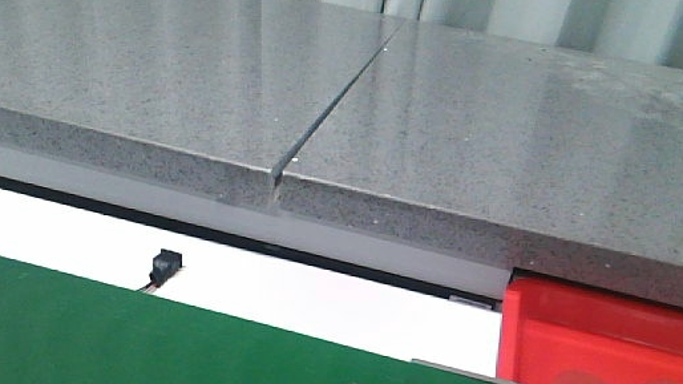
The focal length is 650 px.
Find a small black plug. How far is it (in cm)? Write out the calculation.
Position in the image: (168, 262)
Opposite edges: (151, 278), (177, 252)
Apparent size = √((177 − 151)² + (278 − 252)²) = 37 px
True size ≈ 3.5 cm
Distance from the camera = focal length × true size ÷ apparent size = 650 × 3.5 ÷ 37 = 61.5 cm
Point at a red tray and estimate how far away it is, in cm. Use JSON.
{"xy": [560, 326], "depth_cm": 58.9}
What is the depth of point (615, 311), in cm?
56.9
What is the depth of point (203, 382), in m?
0.396
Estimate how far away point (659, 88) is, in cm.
92.6
